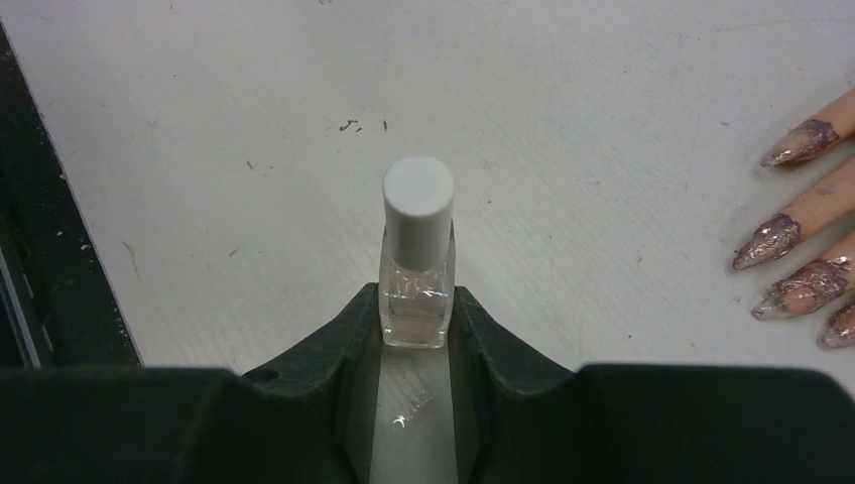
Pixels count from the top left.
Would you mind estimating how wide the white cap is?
14 mm

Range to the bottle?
103 mm

